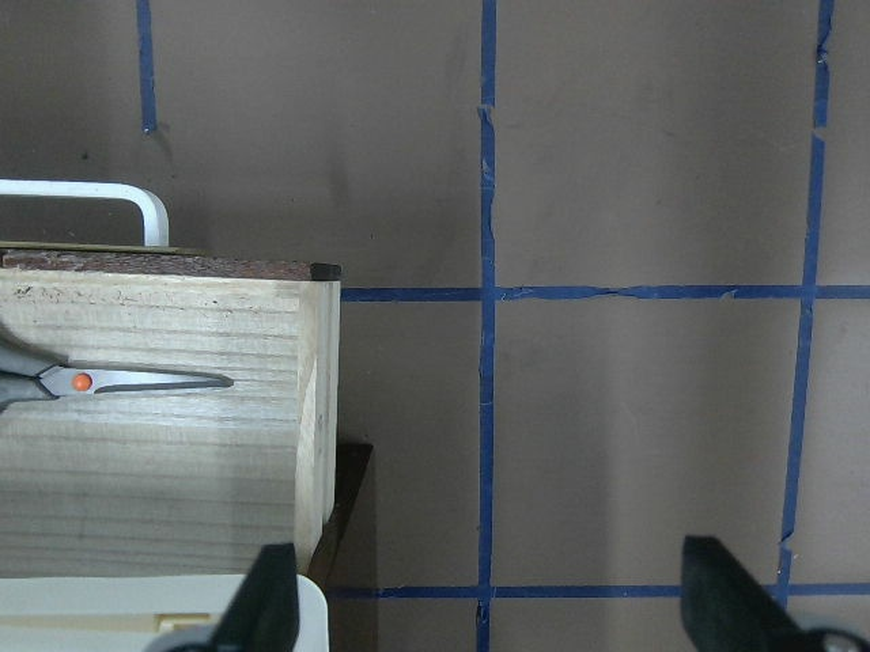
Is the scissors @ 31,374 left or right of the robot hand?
left
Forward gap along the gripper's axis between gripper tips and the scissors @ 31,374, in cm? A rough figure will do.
19 cm
